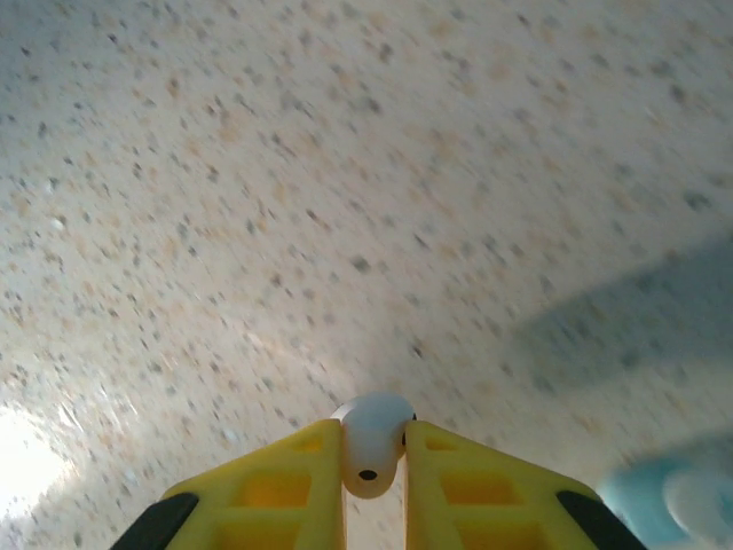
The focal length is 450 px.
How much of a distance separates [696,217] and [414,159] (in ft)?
0.191

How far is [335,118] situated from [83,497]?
14.4cm

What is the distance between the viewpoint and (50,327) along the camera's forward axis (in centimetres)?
13.9

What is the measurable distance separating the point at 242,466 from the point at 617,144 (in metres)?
0.093

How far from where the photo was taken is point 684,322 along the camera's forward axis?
9.1 centimetres

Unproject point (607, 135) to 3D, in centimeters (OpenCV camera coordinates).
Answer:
(4.9, -2.9, 9.0)

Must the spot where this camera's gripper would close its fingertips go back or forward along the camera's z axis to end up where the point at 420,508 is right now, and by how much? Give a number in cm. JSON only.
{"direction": "back", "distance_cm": 3.3}

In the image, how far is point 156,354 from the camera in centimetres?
12.9

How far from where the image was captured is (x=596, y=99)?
0.090 m

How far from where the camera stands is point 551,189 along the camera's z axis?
0.095 metres

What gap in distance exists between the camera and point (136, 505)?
13.9 centimetres

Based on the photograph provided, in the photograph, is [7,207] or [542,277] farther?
[7,207]

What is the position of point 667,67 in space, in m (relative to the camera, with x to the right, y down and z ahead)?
(0.058, -0.041, 0.086)

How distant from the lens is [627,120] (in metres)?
0.089

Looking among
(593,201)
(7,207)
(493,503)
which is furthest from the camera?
(7,207)

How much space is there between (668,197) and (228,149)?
0.329 ft

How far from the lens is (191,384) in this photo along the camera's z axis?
0.127 metres

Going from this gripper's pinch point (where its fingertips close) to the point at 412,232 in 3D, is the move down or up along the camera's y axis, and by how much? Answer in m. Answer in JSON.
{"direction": "up", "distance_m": 0.046}

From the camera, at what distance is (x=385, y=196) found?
0.105 metres

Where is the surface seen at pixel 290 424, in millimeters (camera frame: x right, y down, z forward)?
(-21, 39, 120)

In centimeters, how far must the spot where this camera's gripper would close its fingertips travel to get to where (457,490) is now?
2.6

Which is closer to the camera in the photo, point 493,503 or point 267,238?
point 493,503

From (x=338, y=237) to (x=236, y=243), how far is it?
28mm

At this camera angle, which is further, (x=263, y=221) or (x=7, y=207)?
(x=7, y=207)

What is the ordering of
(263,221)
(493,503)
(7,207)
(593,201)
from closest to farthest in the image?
(493,503)
(593,201)
(263,221)
(7,207)

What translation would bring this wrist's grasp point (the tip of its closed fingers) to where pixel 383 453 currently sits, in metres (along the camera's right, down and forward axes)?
(0.002, 0.001, -0.002)

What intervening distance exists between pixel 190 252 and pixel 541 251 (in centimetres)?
8.9
